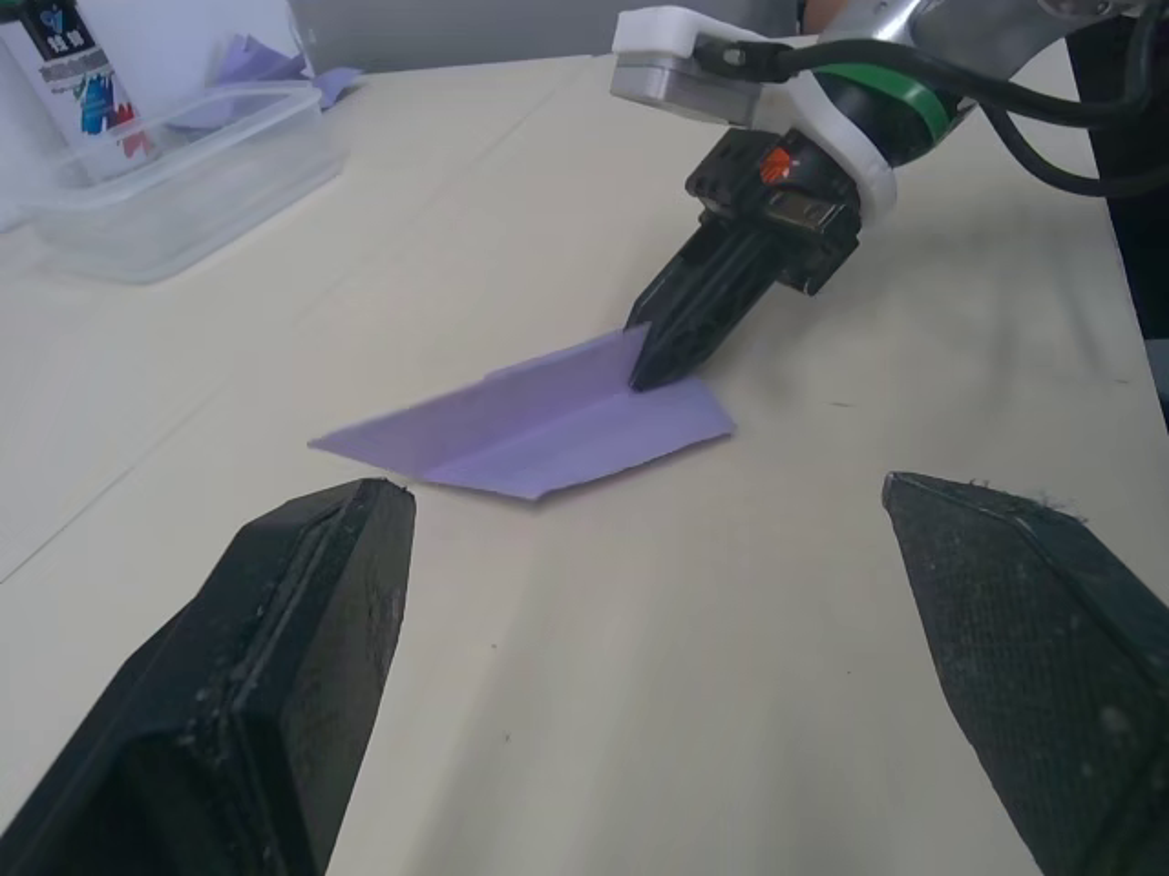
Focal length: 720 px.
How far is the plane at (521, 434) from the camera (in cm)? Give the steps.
Physical span ≈ 4.8 cm
Edges: (500, 371), (542, 496)
Span in pixels = √((542 − 500)² + (496 − 371)²) = 132 px
Depth = focal length × physical span ÷ span in pixels = 720 × 4.8 ÷ 132 = 26.2 cm
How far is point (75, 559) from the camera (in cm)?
26.7
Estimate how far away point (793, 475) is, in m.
0.241
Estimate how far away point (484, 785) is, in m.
0.180
